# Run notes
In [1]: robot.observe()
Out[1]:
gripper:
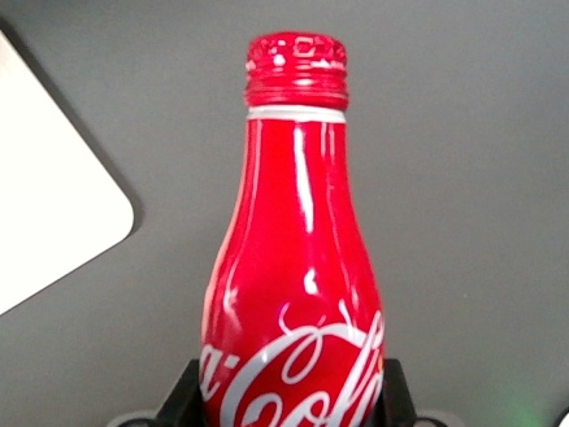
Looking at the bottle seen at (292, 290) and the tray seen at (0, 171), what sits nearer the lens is the bottle.
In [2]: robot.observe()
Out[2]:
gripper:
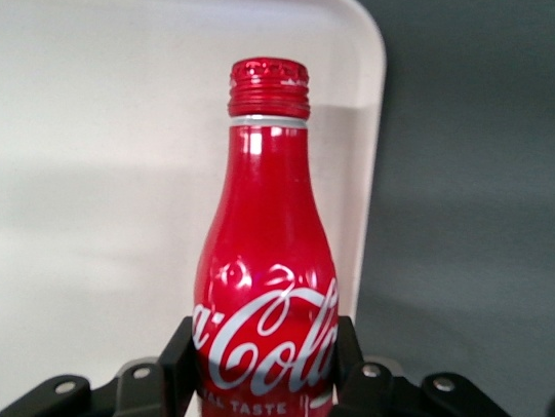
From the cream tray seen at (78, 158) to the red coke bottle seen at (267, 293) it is 0.145m.
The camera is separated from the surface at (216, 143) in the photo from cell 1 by 0.540m.
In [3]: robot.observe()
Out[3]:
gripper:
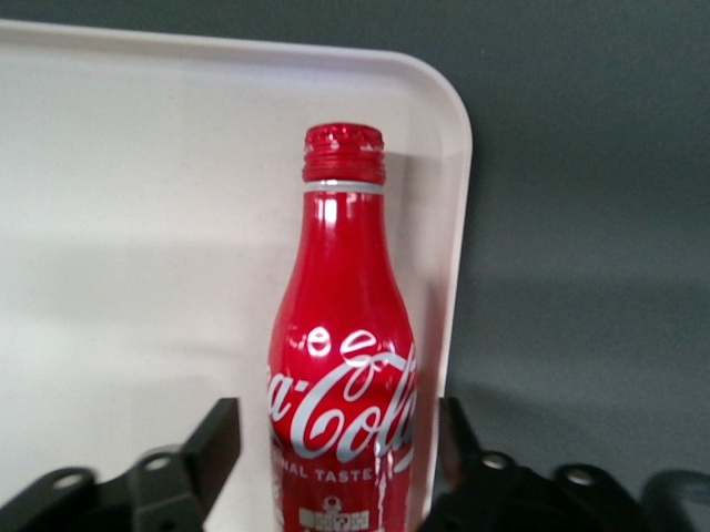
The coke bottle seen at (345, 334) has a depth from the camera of 0.126m.
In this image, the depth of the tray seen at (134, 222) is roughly 0.181m.
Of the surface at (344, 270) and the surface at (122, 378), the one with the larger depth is the surface at (122, 378).
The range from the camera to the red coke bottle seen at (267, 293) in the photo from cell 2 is 0.109m.
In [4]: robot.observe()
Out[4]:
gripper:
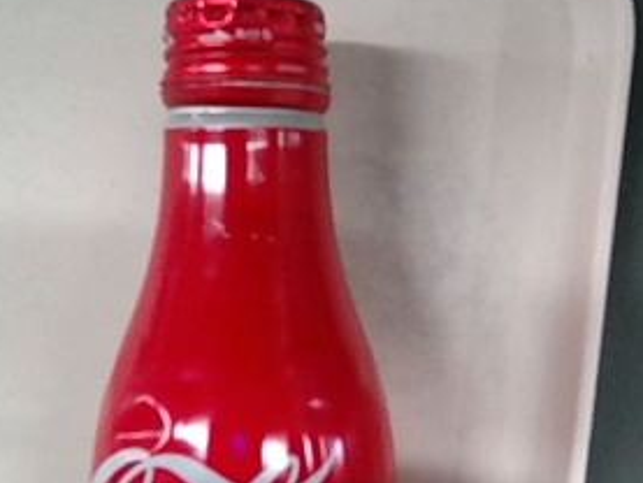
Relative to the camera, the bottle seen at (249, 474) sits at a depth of 0.131m.
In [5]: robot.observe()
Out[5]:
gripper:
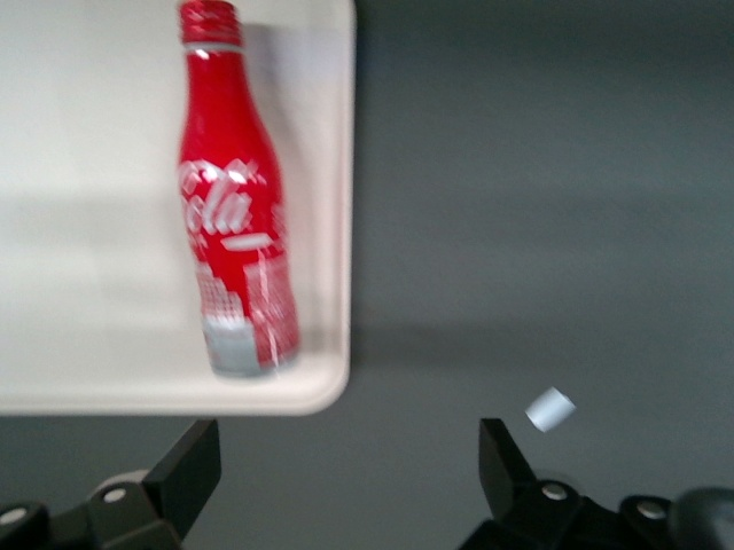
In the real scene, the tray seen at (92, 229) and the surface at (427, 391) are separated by 0.233m, point to point.
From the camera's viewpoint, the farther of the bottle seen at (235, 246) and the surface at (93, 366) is the surface at (93, 366).
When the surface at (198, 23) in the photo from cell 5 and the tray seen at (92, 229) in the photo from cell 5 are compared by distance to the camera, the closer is the surface at (198, 23) in the photo from cell 5.
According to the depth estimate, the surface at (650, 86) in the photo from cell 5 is 0.256m from the camera.
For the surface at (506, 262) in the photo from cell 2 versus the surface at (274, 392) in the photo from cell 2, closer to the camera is the surface at (274, 392) in the photo from cell 2.
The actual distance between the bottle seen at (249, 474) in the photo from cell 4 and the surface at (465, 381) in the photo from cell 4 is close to 0.065m.
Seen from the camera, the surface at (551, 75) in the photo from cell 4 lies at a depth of 0.178m.
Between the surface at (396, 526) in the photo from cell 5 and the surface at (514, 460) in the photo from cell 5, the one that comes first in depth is the surface at (514, 460) in the photo from cell 5.
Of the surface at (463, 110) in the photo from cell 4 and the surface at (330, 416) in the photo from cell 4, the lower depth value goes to the surface at (330, 416) in the photo from cell 4.
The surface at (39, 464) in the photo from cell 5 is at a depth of 0.301m.
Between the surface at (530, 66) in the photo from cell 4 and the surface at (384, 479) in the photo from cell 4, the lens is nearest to the surface at (384, 479) in the photo from cell 4.
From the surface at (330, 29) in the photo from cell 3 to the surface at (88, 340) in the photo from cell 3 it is 0.168m.
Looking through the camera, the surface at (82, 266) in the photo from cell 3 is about 0.183m away.
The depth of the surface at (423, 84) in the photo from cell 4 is 0.181m.
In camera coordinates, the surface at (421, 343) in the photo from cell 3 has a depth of 0.181m.
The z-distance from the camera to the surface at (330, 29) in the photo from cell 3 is 0.174m.
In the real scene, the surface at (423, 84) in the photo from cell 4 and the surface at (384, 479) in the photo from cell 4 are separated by 0.080m, point to point.
